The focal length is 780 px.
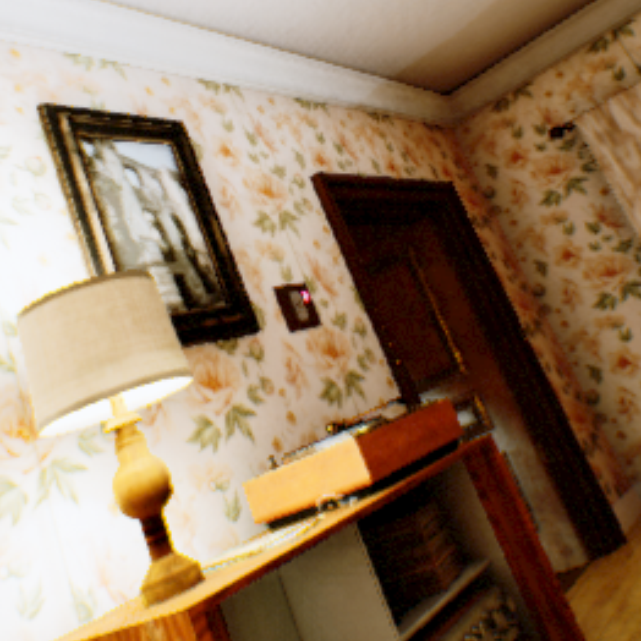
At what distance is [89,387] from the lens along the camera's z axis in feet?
6.47

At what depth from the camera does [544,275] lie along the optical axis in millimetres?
5843

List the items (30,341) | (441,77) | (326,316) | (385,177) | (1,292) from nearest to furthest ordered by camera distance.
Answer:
(30,341), (1,292), (326,316), (385,177), (441,77)

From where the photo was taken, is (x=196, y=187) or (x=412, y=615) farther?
(x=196, y=187)

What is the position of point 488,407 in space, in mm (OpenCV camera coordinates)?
(1052, 490, 5211)

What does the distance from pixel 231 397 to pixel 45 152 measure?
1.15 meters

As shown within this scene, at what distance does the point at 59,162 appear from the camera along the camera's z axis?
276 cm

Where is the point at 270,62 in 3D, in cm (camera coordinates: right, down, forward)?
(-28, -144, 412)

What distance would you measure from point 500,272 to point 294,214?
2.19 meters

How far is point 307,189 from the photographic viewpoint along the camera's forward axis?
160 inches

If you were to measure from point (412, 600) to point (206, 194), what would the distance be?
5.56 feet

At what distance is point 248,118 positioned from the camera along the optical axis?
12.8 ft

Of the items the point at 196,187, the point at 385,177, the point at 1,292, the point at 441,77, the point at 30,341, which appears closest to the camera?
the point at 30,341

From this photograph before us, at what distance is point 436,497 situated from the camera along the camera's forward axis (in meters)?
3.04

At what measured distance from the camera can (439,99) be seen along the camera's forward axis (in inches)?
229

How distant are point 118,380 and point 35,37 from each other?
1654 millimetres

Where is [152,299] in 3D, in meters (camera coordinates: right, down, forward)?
(-0.46, -0.07, 2.14)

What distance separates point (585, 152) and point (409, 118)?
1.28 metres

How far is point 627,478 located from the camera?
5734 millimetres

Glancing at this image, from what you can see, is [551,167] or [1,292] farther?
[551,167]

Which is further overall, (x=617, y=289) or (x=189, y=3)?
(x=617, y=289)

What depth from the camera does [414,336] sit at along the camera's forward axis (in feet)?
17.7

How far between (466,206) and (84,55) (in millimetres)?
3233
